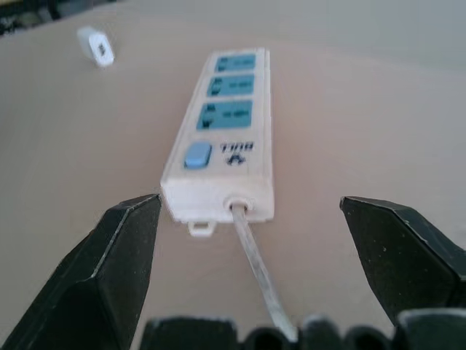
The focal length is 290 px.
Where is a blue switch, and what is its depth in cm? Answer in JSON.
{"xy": [196, 155], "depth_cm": 15.9}
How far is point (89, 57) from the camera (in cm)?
38.1
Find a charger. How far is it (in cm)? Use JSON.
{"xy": [94, 44], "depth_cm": 35.0}
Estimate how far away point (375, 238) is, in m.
0.082
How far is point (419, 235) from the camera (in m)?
0.067
